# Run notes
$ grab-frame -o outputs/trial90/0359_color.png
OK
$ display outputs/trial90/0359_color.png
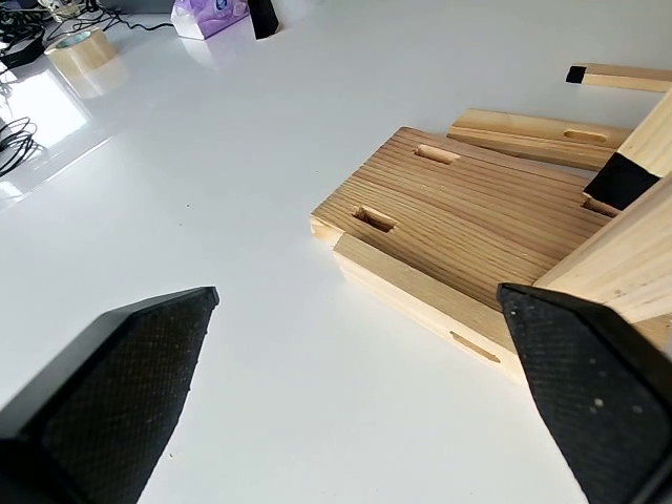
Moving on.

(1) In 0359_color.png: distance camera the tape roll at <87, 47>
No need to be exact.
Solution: Around 24 inches.
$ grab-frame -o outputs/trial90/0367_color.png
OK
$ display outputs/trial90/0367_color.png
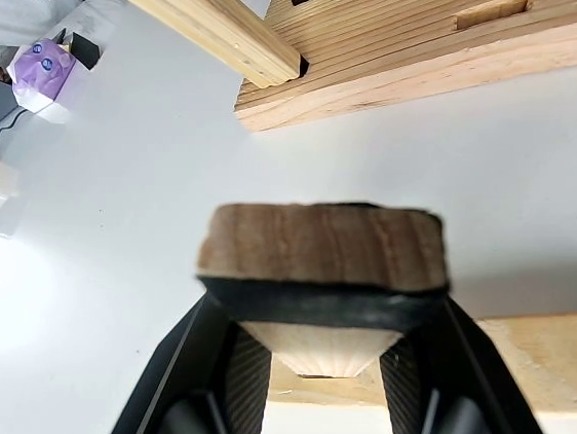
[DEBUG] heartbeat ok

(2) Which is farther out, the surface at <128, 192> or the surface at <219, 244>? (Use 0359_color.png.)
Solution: The surface at <128, 192>.
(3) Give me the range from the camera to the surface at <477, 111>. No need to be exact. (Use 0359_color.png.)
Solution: Around 12 inches.
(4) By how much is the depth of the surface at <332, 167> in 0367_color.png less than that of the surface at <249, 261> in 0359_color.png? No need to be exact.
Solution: 3 inches.
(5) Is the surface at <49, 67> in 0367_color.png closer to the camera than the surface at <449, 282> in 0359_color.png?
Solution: No.
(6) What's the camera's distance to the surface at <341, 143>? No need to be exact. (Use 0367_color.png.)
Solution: Around 9 inches.
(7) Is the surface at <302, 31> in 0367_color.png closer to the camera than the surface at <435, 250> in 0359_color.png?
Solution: No.
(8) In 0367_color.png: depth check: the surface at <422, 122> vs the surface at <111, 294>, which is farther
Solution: The surface at <111, 294>.
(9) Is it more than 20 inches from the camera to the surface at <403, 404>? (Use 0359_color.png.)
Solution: No.
